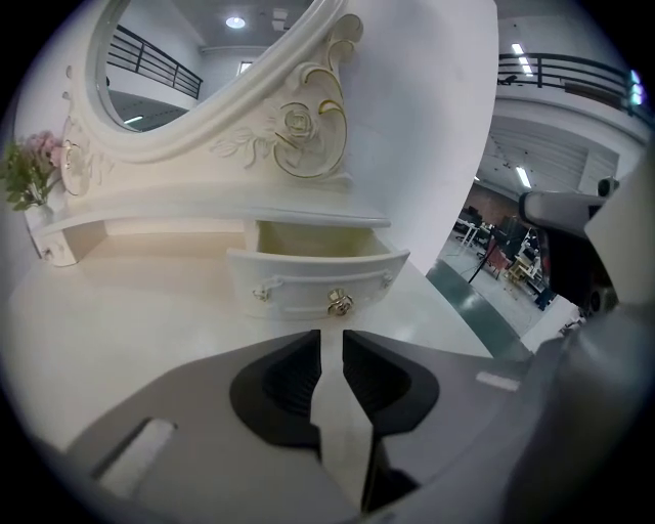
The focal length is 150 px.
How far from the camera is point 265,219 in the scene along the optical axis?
0.460ft

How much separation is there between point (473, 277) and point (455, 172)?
8.991 feet

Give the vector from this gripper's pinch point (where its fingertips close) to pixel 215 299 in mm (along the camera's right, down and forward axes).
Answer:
(-134, -9, 33)

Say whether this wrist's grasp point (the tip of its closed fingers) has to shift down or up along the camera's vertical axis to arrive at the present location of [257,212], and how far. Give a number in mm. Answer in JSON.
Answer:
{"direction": "up", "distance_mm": 98}

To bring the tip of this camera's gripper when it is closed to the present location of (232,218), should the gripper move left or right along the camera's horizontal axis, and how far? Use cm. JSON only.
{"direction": "left", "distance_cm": 10.4}

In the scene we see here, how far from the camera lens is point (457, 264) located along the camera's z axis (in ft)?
9.140

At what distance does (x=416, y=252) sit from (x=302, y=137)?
1.695 ft

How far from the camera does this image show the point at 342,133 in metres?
0.206

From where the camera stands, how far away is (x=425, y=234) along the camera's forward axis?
49.2 centimetres

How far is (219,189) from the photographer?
0.597 ft

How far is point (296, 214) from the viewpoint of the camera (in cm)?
14.5

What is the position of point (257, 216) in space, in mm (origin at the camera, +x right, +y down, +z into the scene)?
(-70, -41, 138)

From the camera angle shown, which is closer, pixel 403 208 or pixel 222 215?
pixel 222 215

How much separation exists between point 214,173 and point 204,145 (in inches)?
1.84

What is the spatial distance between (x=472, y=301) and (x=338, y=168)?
2406mm

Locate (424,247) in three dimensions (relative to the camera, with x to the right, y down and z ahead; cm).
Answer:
(35.4, -4.5, 53.0)

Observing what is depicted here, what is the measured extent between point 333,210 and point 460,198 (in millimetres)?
568

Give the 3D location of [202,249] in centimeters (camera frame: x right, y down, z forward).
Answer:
(-18.9, -1.4, 18.9)

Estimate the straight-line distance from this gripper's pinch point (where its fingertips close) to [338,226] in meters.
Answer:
0.102

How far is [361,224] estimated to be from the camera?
170 millimetres

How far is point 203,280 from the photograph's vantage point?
0.155 metres

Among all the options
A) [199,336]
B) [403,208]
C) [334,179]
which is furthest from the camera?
[403,208]

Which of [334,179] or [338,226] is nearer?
[338,226]

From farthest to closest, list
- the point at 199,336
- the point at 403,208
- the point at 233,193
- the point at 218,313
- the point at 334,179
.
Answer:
the point at 403,208
the point at 334,179
the point at 233,193
the point at 218,313
the point at 199,336

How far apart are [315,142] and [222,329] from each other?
0.273 metres

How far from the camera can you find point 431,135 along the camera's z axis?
0.953 feet

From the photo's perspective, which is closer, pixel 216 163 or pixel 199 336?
pixel 199 336
